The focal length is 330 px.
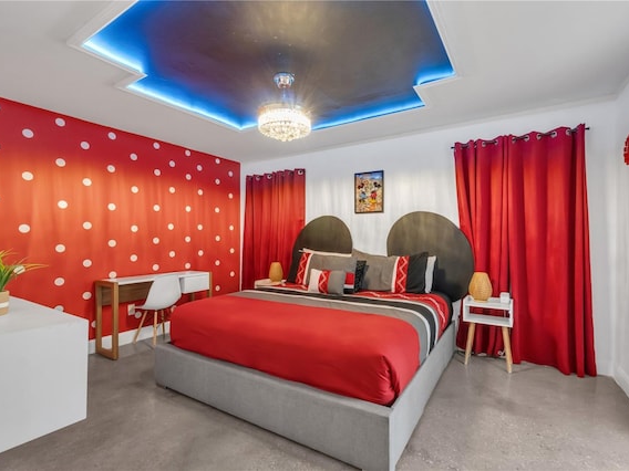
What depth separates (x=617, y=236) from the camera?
8.85ft

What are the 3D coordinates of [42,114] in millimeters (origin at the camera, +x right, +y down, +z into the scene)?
(-2448, -1094, 3061)

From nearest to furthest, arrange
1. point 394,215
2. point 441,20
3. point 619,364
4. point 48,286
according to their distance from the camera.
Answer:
point 441,20 → point 619,364 → point 48,286 → point 394,215

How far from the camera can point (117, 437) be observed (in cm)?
200

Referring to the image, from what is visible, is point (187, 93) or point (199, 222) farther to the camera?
point (199, 222)

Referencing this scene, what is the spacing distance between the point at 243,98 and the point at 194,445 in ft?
8.60

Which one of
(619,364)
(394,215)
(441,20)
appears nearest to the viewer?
(441,20)

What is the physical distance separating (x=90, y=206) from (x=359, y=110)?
9.30 ft

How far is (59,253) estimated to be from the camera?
3.15 meters

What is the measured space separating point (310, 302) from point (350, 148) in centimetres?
223

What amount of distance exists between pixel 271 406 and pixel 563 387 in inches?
89.8

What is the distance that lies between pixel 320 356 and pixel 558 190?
8.42 ft

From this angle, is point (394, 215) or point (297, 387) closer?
point (297, 387)

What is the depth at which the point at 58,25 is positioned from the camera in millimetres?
1900

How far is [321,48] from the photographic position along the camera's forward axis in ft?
7.11

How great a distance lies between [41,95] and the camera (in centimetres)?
277

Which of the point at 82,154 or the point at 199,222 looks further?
the point at 199,222

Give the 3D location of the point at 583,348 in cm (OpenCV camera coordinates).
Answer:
(226, 96, 273)

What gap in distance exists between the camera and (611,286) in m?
2.74

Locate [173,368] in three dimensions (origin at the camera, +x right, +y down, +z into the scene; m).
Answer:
(-1.03, 0.98, 2.46)

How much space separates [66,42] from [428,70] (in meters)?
2.38

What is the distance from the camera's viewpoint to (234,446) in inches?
74.6

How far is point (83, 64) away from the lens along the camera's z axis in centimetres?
230
